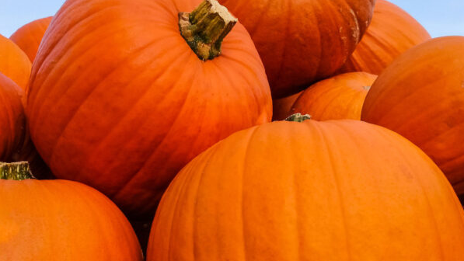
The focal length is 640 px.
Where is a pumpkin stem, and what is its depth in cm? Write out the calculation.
Location: (206, 27)
Edges: (197, 55), (216, 1)
Span in pixels = sqrt((216 - 197)**2 + (55 - 1)**2) = 57 px
Real span ~ 6.0 cm
Distance from the camera = focal length * real span / span in pixels = 640 * 6.0 / 57 = 67.4 cm
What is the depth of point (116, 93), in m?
0.63
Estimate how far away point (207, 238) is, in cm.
52.1
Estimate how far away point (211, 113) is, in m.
0.65
